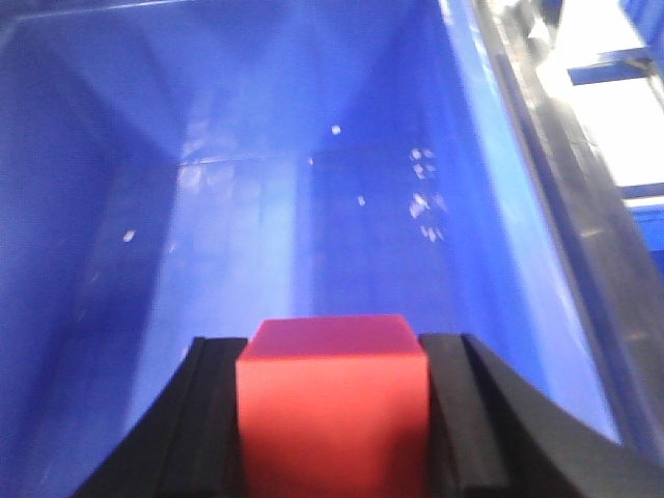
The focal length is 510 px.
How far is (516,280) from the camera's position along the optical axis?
0.227 m

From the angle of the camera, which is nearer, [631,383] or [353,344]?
[353,344]

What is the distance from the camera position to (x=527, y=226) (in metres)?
0.236

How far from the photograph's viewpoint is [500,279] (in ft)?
0.843

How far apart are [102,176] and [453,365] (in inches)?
18.47

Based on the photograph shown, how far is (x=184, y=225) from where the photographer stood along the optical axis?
1.558 feet

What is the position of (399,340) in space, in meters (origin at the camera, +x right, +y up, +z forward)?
(0.013, -0.021, 0.102)

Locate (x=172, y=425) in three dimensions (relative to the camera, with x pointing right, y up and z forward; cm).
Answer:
(-2.6, -3.1, 8.3)

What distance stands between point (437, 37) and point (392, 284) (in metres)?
0.193

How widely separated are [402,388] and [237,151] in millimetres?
447

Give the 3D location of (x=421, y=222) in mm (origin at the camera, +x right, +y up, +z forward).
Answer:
(77, 9, 454)

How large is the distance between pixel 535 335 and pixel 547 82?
1.350 feet

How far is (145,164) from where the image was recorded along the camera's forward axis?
1.698 ft

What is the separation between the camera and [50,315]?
40.1 centimetres

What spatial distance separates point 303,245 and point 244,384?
359 millimetres

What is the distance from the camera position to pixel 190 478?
0.237ft

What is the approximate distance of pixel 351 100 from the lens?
47.1cm

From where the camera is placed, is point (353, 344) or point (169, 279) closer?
point (353, 344)

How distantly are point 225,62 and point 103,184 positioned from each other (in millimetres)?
172

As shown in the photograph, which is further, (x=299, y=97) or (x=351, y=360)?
(x=299, y=97)

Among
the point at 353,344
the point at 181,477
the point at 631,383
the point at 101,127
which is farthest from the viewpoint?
the point at 101,127

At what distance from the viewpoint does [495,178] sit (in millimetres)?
254

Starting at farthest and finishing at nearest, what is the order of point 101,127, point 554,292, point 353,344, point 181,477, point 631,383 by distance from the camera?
point 101,127
point 631,383
point 554,292
point 353,344
point 181,477
